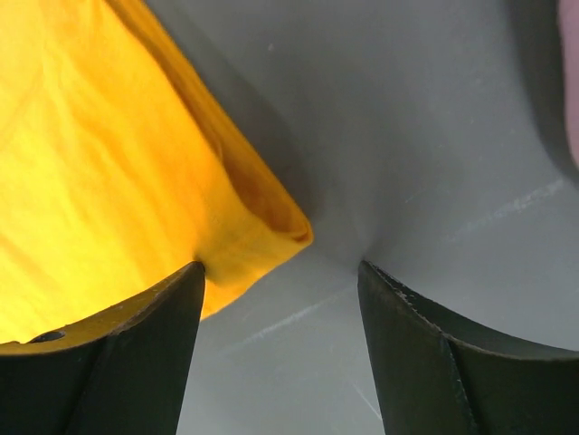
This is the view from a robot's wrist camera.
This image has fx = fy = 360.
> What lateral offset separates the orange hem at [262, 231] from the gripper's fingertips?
0.007 meters to the left
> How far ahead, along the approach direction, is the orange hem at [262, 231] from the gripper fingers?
0.010 meters
